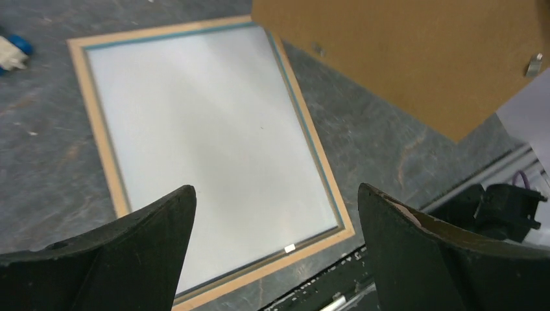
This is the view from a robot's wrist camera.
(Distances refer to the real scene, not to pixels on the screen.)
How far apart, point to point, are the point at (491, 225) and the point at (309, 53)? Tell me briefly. Around 39.3 cm.
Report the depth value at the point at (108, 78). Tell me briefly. Approximately 43.9 cm.
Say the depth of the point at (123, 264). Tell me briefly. Close to 7.9 cm.
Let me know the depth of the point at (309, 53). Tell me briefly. Roughly 36.8 cm.
